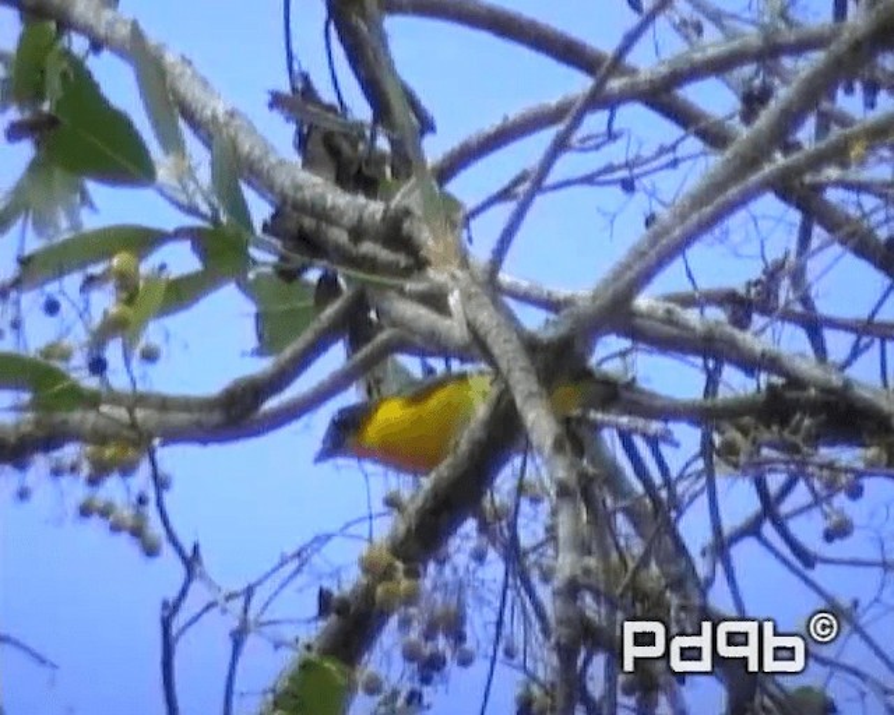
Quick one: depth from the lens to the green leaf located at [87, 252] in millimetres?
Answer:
Roughly 914mm.
